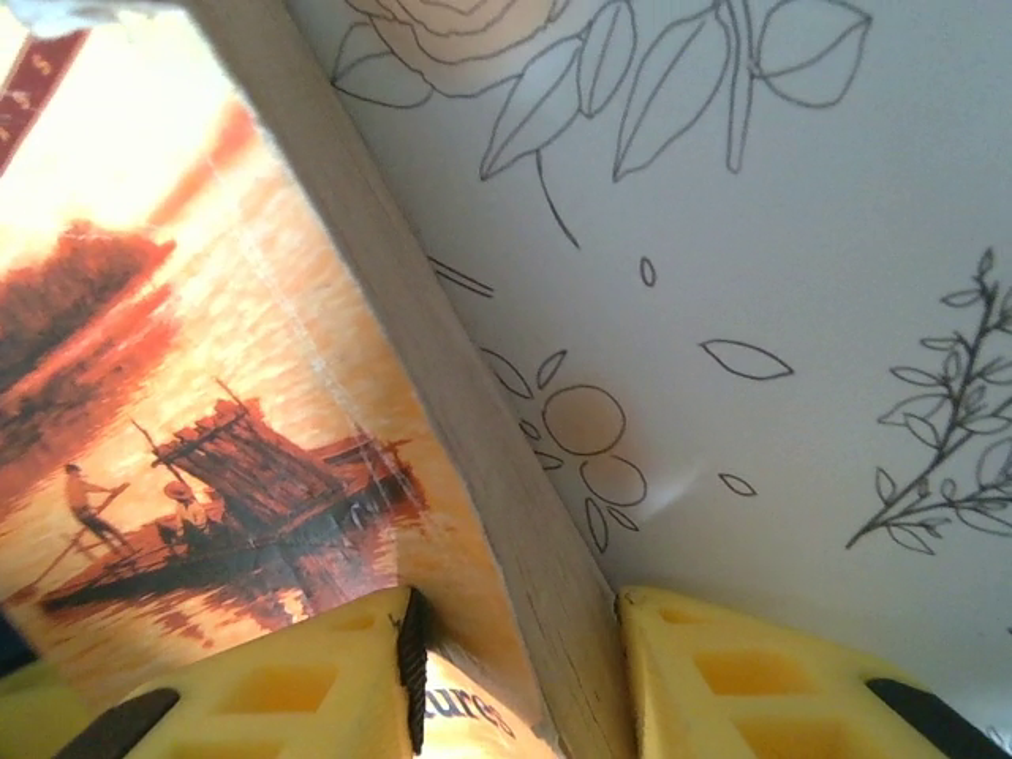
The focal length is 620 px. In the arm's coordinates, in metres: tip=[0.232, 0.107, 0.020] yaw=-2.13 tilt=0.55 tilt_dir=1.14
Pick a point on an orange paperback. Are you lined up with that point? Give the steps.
Orange paperback: pixel (226, 467)
Spot straight below the gripper: (518, 614)
Offset right in the image ≈ -0.041 m
Offset up in the image ≈ 0.022 m
Image right, in the arm's axes = (cos(yaw), sin(yaw)) = (cos(-2.13), sin(-2.13)) = (-0.531, -0.848)
Image up, in the arm's axes = (-sin(yaw), cos(yaw)) = (0.848, -0.531)
Move = offset right · image right + offset up · image up = -0.041 · (-0.531, -0.848) + 0.022 · (0.848, -0.531) = (0.040, 0.023) m
Goal = tip + move = (0.232, 0.107) + (0.040, 0.023) = (0.272, 0.130) m
Length of the move = √(0.040² + 0.023²) = 0.046 m
Lined up (within 0.02 m)? 0.046 ≥ 0.02, so no
